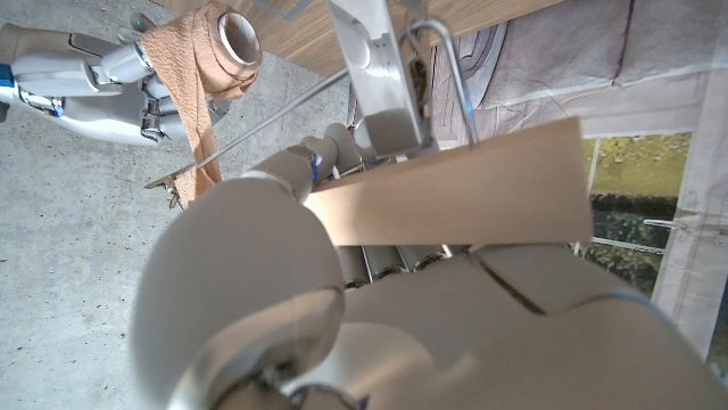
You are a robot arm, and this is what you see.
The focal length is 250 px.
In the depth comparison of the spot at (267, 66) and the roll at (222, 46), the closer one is the roll at (222, 46).
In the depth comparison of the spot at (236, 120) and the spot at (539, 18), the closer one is the spot at (539, 18).
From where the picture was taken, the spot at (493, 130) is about 46.6 cm away.
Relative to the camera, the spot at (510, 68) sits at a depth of 44.2 cm.
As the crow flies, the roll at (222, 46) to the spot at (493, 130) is 44.7 cm.
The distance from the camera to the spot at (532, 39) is 41.5 cm.
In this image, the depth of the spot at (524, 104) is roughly 41.9 cm.
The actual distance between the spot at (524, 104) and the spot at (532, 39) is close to 9.7 cm.
